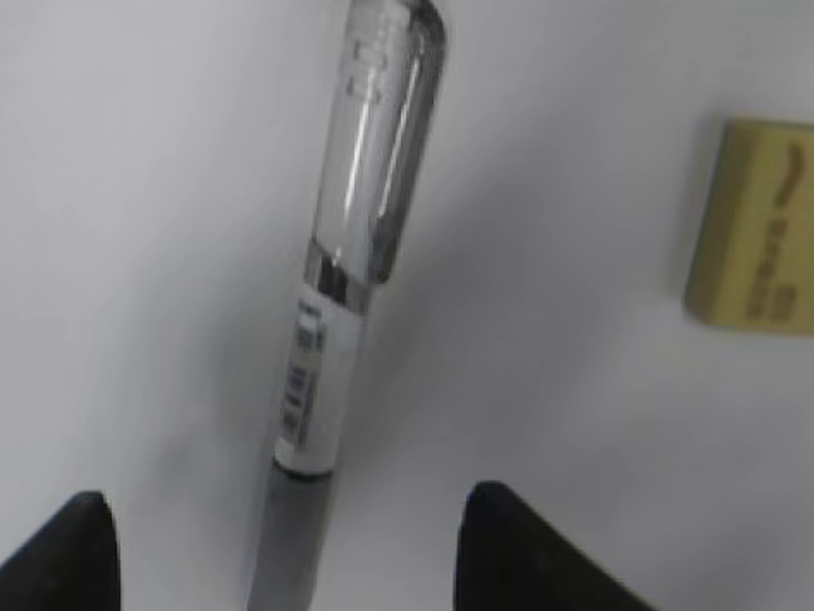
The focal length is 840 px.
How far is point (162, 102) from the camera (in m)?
0.132
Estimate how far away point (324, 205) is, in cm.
13.2
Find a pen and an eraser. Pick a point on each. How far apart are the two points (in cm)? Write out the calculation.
Pen: pixel (329, 357), depth ≈ 14.1 cm
Eraser: pixel (766, 222), depth ≈ 12.8 cm
Gap across the image ≈ 6.8 cm
Depth gap = 14.1 − 12.8 = 1.3 cm
Distance = √(gap across the image² + depth gap²) = √(6.8² + 1.3²) = 6.9 cm
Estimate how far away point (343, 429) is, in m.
0.154
